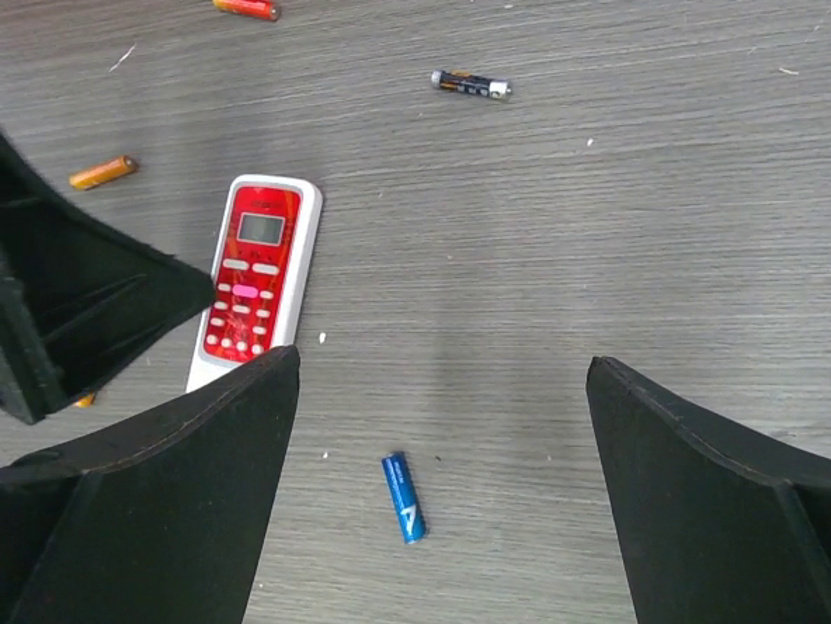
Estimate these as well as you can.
- Are the gripper fingertips closer than 9 cm to the blue battery seen at 395,465? Answer yes or no.
- No
- Please estimate how far the orange-red battery seen at 229,2 lies ahead of the gripper tips along its pointing axis. (in centimeters) Round it.
- Estimated 27 cm.
- Is the orange-red battery seen at 229,2 leftward or rightward of the gripper?
- For the orange-red battery seen at 229,2, it's left.
